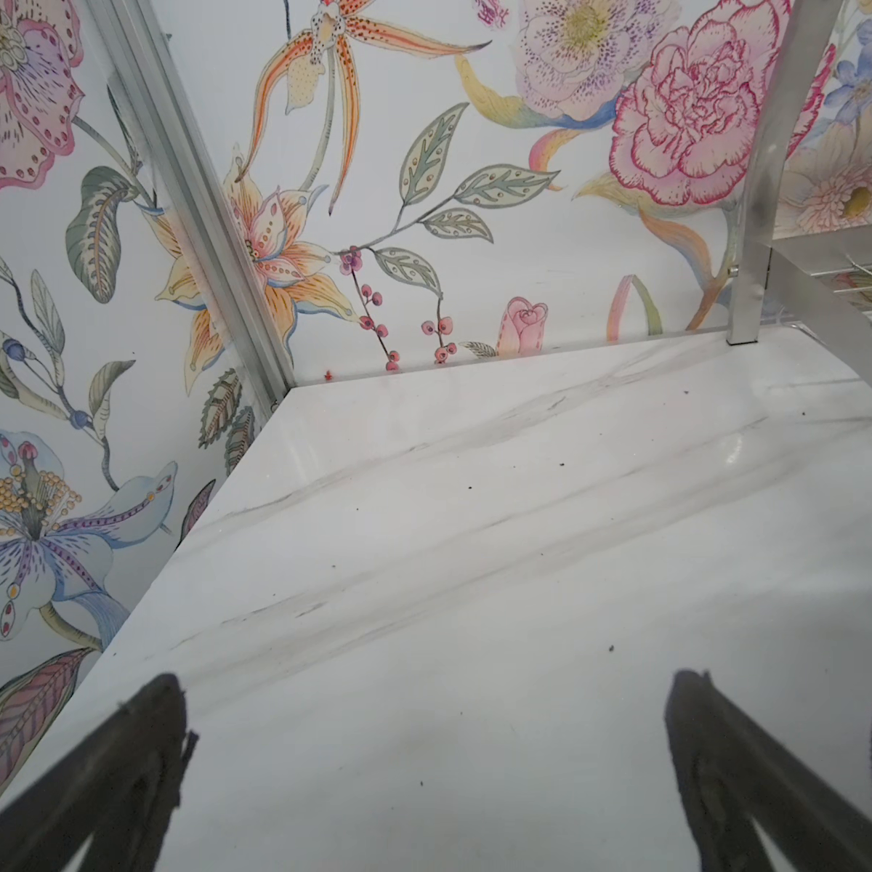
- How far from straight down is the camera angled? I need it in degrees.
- 57°
